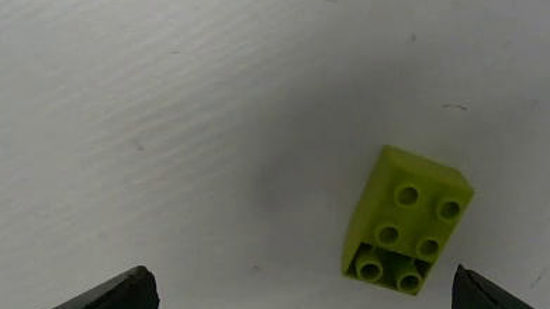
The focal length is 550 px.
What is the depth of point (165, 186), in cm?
20.2
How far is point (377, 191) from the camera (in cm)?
19.2
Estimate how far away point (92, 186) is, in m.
0.200
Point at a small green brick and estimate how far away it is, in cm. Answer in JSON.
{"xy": [415, 198], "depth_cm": 18.8}
